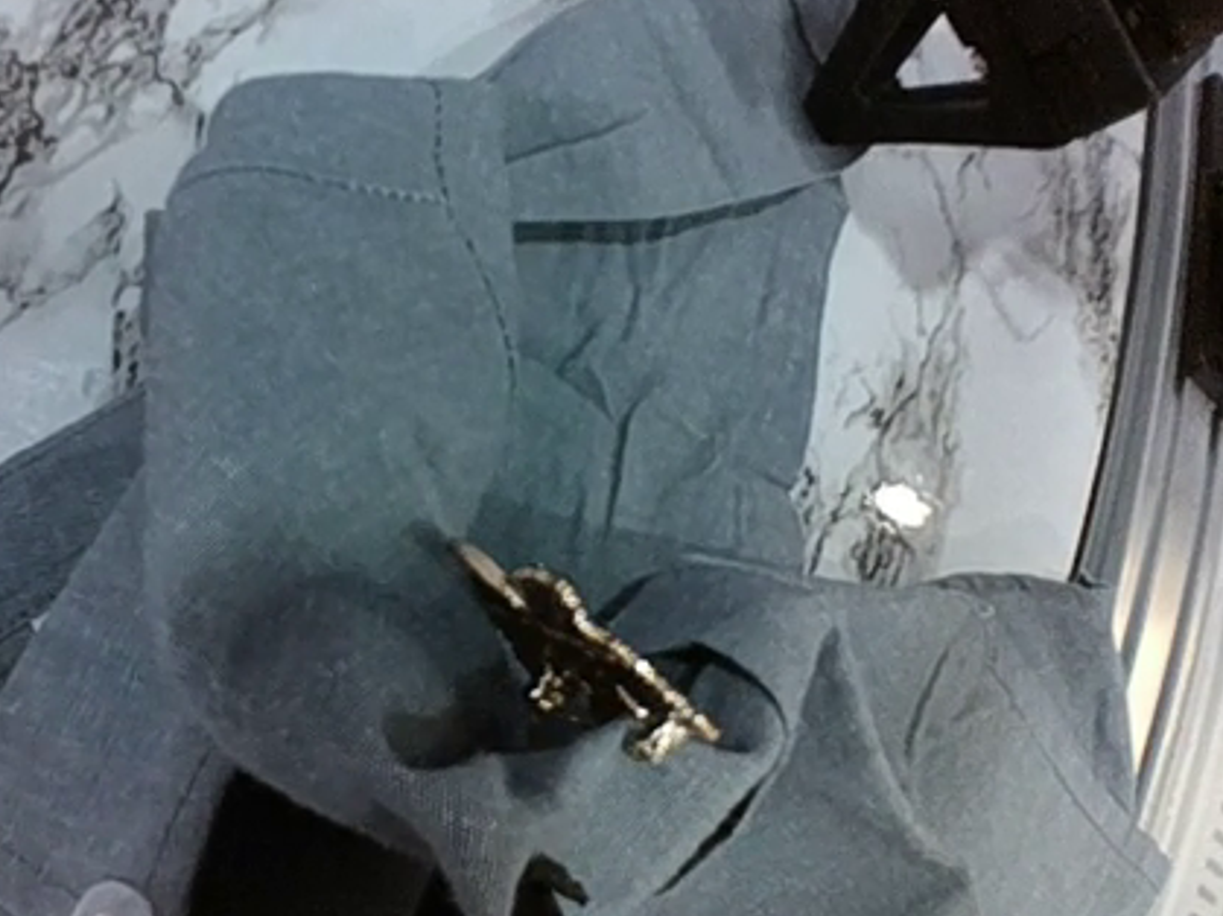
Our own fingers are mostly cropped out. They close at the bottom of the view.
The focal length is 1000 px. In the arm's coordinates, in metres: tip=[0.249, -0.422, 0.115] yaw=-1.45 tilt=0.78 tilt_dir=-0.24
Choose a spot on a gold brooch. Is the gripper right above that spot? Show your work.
Gold brooch: at (593, 681)
Where the gripper would land: (317, 800)
Gap right in the image ≈ 0.010 m
Gap up in the image ≈ 0.024 m
Image right, in the arm's axes = (cos(yaw), sin(yaw)) = (cos(-1.45), sin(-1.45)) = (0.121, -0.993)
Image up, in the arm's axes = (-sin(yaw), cos(yaw)) = (0.993, 0.121)
Move = gap right × image right + gap up × image up = 0.010 × (0.121, -0.993) + 0.024 × (0.993, 0.121) = (0.025, -0.007) m
Target = tip + move = (0.249, -0.422) + (0.025, -0.007) = (0.274, -0.429) m
Distance to move = √(0.025² + (-0.007)²) = 0.026 m
Lined up (within 0.02 m)? 0.026 ≥ 0.02, so no
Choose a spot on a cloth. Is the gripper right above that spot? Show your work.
Cloth: at (185, 660)
Where the gripper would land: (317, 800)
Gap right in the image ≈ -0.030 m
Gap up in the image ≈ 0.025 m
Image right, in the arm's axes = (cos(yaw), sin(yaw)) = (cos(-1.45), sin(-1.45)) = (0.121, -0.993)
Image up, in the arm's axes = (-sin(yaw), cos(yaw)) = (0.993, 0.121)
Move = gap right × image right + gap up × image up = -0.030 × (0.121, -0.993) + 0.025 × (0.993, 0.121) = (0.021, 0.033) m
Target = tip + move = (0.249, -0.422) + (0.021, 0.033) = (0.270, -0.389) m
Distance to move = √(0.021² + 0.033²) = 0.039 m
Lined up (within 0.02 m)? 0.039 ≥ 0.02, so no
